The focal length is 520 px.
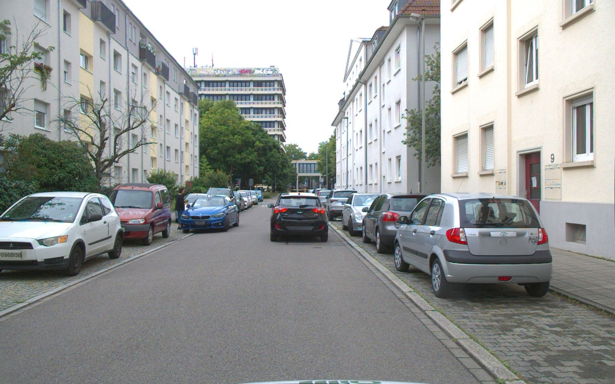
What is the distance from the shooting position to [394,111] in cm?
3143

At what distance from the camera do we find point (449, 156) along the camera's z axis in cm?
2057

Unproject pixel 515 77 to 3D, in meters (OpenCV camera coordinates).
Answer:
(5.78, -3.02, 14.75)

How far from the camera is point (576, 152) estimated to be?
38.7 feet

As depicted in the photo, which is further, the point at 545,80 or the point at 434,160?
the point at 434,160

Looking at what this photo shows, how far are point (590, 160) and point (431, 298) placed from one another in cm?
563

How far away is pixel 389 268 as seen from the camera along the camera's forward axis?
10.2m

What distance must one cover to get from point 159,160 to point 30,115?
1006 inches

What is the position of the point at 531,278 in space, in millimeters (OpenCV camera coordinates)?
(3008, 1178, 7112)

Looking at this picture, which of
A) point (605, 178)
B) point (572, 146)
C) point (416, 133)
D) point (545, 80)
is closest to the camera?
point (605, 178)

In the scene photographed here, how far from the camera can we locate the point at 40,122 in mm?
28088

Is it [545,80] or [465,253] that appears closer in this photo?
[465,253]

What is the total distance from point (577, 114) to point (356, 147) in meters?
37.1

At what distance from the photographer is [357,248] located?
552 inches

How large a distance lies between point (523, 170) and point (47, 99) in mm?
24437

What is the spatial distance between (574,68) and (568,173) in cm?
224

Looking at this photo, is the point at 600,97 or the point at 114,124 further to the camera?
the point at 114,124

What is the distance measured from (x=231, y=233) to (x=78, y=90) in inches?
721

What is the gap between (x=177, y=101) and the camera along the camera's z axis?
5977 cm

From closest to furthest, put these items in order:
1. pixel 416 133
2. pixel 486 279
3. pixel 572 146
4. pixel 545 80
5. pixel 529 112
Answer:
pixel 486 279
pixel 572 146
pixel 545 80
pixel 529 112
pixel 416 133

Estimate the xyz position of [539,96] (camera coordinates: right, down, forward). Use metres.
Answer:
(5.85, -2.28, 13.33)

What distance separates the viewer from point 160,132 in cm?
5159

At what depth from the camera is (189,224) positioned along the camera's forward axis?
19.8 m
